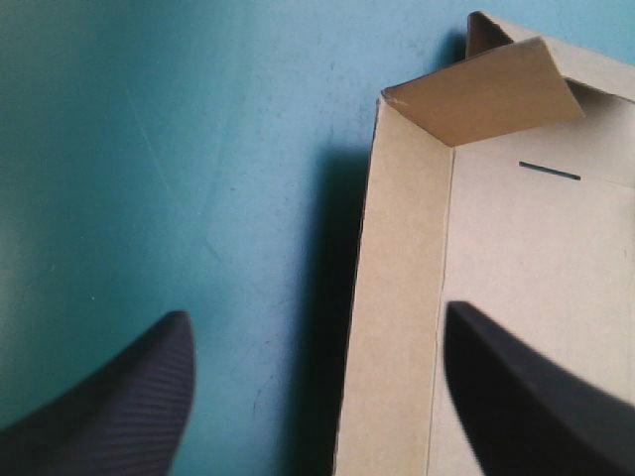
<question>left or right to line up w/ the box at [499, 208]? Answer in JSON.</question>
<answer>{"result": "right"}</answer>
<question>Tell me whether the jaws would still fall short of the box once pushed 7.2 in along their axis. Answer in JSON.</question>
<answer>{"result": true}</answer>
